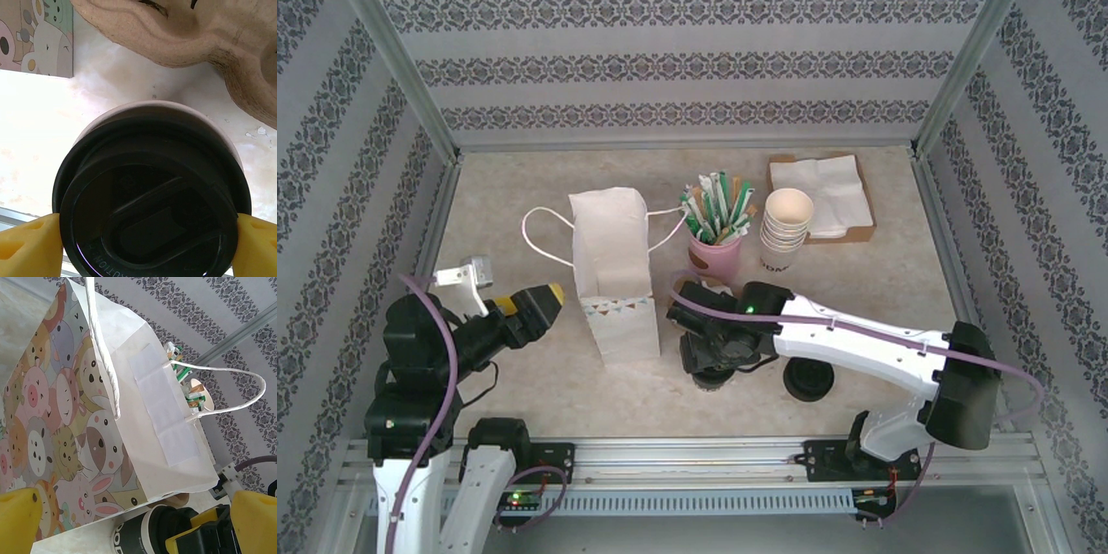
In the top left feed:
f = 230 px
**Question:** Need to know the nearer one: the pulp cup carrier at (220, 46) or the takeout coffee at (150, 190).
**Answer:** The takeout coffee is the nearer one.

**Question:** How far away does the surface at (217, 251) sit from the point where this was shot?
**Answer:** The surface at (217, 251) sits about 82 mm away.

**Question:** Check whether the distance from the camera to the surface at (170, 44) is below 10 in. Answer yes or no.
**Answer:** yes

